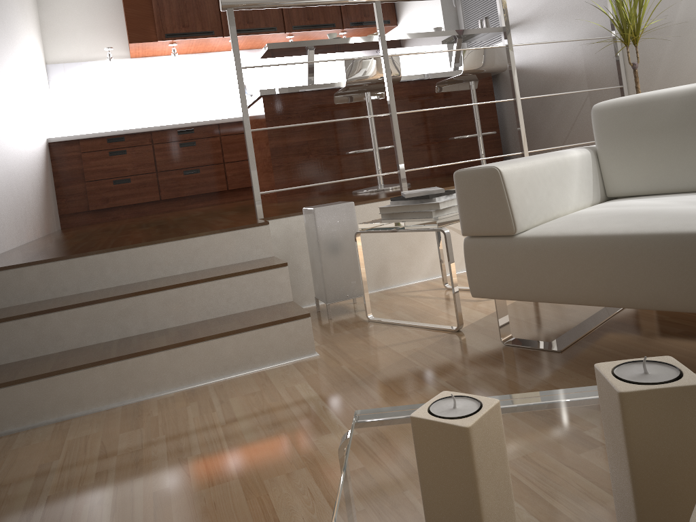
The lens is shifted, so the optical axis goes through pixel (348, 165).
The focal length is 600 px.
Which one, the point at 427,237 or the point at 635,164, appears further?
the point at 427,237

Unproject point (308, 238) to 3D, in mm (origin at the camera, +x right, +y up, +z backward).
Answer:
(-179, -326, -2679)

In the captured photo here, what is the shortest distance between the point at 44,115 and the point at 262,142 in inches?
88.9

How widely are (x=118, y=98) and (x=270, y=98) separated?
258 centimetres

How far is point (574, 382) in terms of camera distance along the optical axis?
153 cm

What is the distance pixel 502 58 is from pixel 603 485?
366 centimetres

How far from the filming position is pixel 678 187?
191cm

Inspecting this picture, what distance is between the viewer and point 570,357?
5.59 ft

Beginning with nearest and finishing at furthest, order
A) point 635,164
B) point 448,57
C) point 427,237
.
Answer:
point 635,164 < point 427,237 < point 448,57

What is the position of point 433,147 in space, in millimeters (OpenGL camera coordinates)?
(653, 141, -4517)

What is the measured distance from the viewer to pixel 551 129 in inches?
167

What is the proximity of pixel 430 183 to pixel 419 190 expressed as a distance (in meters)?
1.43

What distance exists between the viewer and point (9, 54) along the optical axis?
4.02 m

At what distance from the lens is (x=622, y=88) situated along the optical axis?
3538 millimetres

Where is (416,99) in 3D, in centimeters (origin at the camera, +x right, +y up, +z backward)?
(52, 50, -449)

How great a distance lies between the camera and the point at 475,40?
15.6ft

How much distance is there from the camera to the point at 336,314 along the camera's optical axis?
8.56 ft

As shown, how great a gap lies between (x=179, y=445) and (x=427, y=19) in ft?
15.9

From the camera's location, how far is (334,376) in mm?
1839

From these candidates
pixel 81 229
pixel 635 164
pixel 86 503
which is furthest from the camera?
pixel 81 229

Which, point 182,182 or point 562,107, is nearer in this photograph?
point 562,107

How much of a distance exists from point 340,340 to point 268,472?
0.92m

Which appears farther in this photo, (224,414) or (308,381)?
(308,381)
